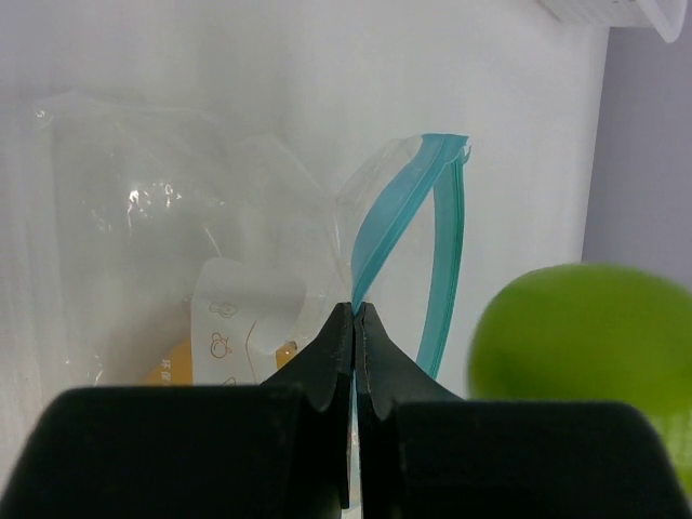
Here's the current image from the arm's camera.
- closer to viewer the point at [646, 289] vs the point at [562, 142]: the point at [646, 289]
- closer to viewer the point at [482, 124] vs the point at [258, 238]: the point at [258, 238]
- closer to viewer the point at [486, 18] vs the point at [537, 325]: the point at [537, 325]
